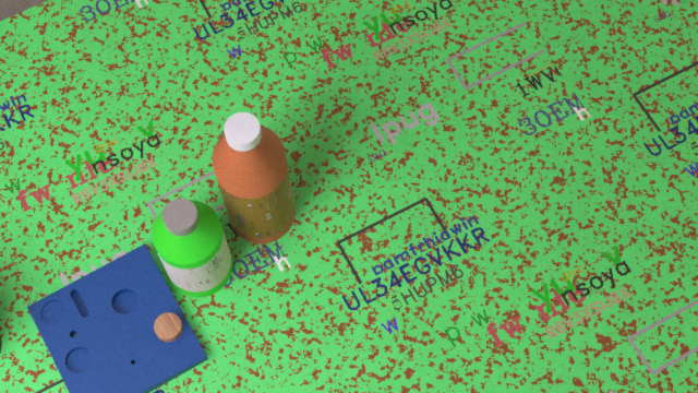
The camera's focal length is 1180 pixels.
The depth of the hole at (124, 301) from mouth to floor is 0.9 cm.
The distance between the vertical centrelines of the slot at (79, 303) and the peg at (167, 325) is 8.9 cm.
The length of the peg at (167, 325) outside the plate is 0.9 cm.
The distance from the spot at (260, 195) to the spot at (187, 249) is 7.8 cm.
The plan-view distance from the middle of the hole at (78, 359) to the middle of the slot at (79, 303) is 5.4 cm.
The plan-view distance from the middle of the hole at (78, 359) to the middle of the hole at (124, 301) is 6.7 cm.
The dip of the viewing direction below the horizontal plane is 66°.
